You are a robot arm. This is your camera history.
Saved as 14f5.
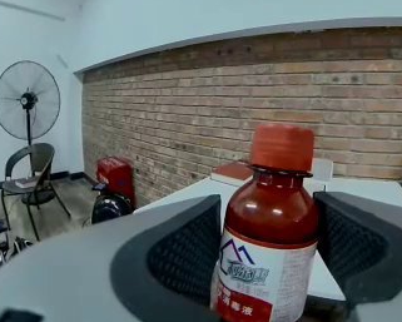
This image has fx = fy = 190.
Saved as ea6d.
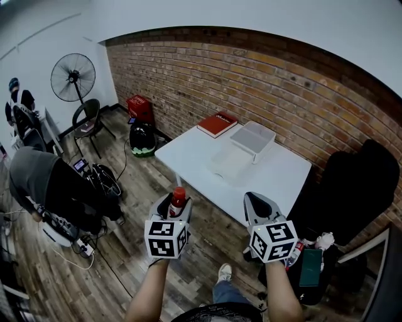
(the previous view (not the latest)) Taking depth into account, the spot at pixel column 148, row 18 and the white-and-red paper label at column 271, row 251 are 149.0 cm apart.
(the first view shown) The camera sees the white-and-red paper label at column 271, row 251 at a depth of 7.5 cm.
